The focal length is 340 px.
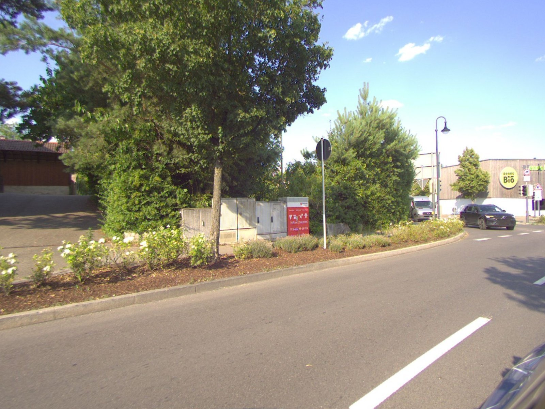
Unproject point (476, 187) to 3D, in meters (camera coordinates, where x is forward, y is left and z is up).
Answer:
(50.35, -29.16, 2.35)

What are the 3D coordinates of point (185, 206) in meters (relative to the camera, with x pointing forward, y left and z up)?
(10.13, 2.65, -0.05)

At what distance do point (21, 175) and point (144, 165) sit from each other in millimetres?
30902

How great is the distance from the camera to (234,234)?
10816mm

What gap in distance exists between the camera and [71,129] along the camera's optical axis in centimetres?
974

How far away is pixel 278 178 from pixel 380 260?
1011cm

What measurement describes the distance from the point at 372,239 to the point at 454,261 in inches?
93.4

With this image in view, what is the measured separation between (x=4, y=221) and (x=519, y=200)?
201 ft

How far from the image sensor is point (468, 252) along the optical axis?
10.9 metres

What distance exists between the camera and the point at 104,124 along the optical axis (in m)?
9.07

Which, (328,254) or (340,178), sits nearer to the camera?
(328,254)

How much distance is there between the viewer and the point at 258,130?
8712 mm

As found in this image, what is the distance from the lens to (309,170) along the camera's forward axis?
58.6 feet

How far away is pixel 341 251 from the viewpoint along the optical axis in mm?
8993

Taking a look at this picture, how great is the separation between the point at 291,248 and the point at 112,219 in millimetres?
5056

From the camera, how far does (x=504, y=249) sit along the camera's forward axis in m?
11.6

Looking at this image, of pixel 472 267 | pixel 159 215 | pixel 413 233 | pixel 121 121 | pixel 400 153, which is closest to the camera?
pixel 472 267

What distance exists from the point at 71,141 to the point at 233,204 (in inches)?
207

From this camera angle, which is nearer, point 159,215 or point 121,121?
point 121,121

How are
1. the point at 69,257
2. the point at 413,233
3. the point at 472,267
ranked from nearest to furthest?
the point at 69,257, the point at 472,267, the point at 413,233

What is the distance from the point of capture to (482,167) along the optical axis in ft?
163

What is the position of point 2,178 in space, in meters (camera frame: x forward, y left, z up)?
(31.36, 26.26, 2.45)

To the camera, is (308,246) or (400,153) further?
(400,153)
